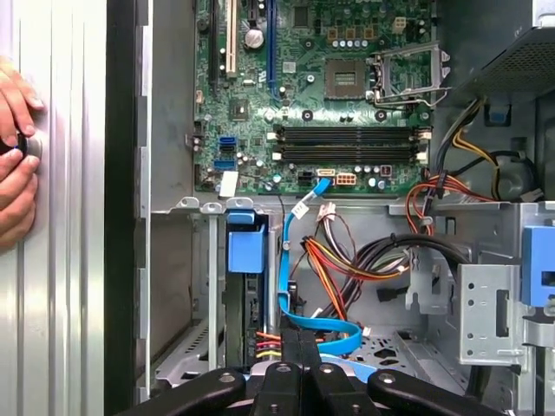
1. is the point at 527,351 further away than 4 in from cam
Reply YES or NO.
YES
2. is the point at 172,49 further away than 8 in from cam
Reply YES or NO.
YES
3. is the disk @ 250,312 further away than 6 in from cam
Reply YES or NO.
YES
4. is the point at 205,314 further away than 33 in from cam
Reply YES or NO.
NO
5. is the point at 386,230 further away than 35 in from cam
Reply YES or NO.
NO
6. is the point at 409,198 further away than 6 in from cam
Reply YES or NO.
YES
